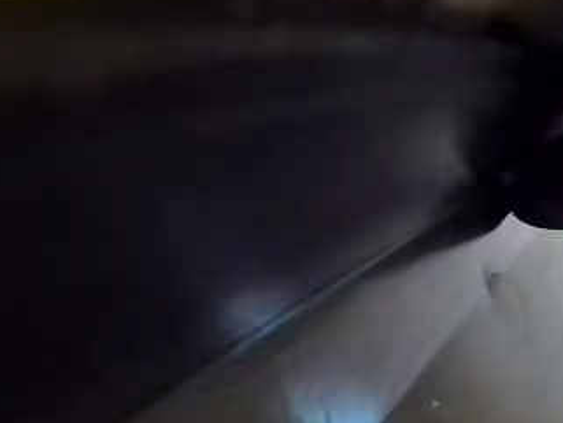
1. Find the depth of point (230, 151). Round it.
The depth of point (230, 151) is 0.11 m.
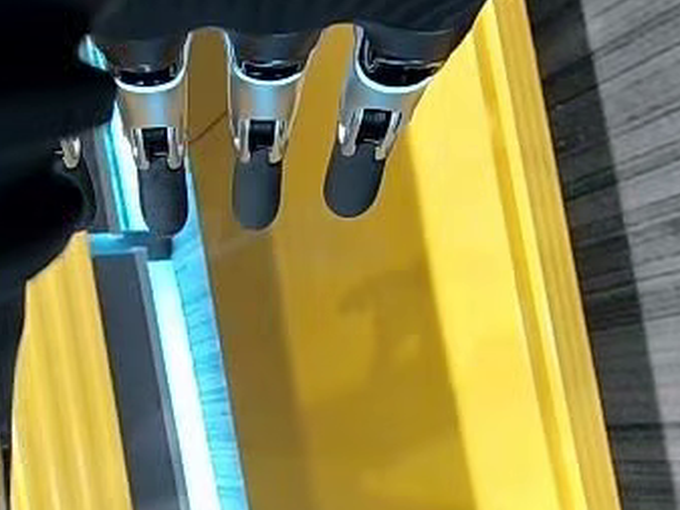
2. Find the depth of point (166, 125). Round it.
The depth of point (166, 125) is 0.15 m.
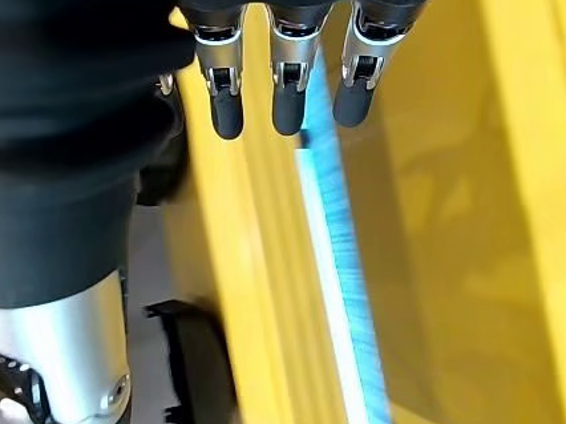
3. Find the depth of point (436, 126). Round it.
The depth of point (436, 126) is 0.47 m.
